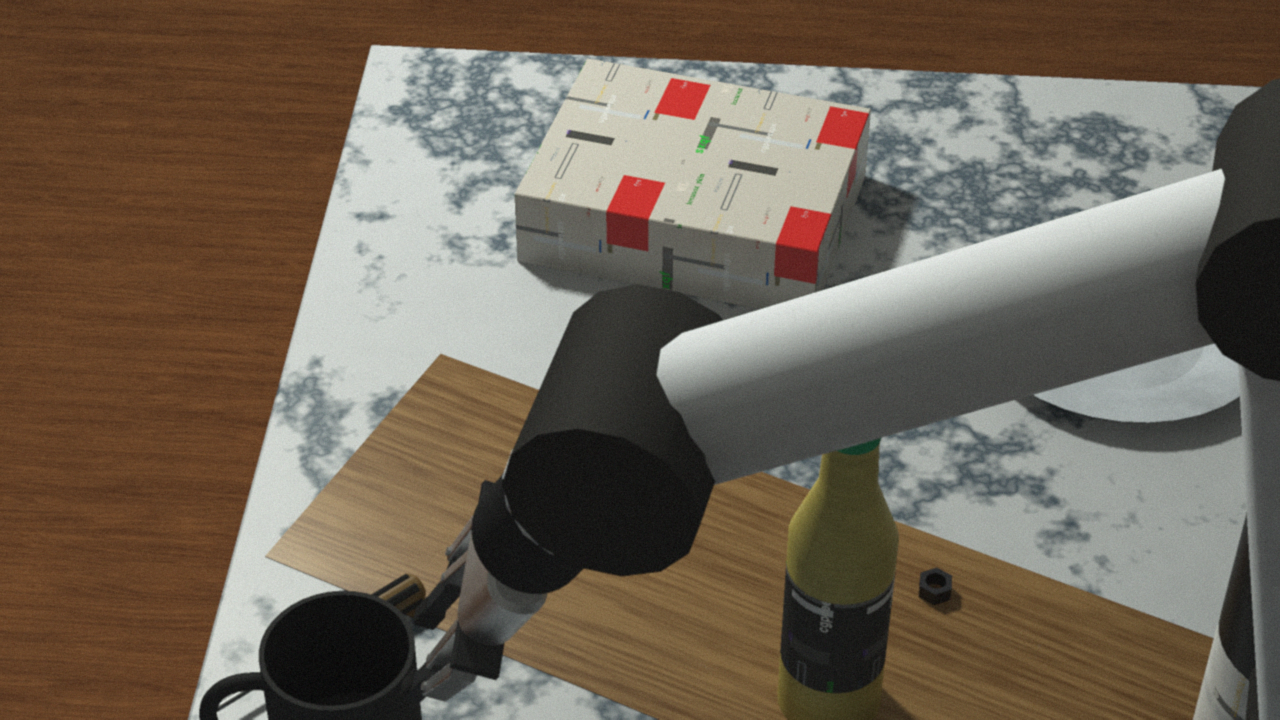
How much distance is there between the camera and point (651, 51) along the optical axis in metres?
3.268

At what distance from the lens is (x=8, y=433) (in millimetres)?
2711

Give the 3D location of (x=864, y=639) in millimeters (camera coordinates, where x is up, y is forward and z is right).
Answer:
(-154, 1302, 123)

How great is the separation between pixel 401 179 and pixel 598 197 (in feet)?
0.609

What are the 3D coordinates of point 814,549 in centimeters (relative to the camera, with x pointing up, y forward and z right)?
(-10.1, 126.3, 9.3)

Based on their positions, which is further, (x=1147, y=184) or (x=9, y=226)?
(x=9, y=226)

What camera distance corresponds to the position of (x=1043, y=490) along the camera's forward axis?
1.502 metres

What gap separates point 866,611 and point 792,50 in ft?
6.777

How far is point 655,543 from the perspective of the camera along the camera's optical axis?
97.8 cm

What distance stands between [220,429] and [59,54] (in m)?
0.801

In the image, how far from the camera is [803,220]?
1603mm

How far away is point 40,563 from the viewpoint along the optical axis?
8.413 ft

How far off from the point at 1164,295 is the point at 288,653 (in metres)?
0.609

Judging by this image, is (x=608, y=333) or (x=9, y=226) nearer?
(x=608, y=333)

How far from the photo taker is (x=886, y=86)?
1.819m

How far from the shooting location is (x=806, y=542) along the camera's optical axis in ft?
4.154

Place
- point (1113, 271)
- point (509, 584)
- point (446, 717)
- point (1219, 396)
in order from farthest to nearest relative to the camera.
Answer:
point (1219, 396) > point (446, 717) > point (509, 584) > point (1113, 271)
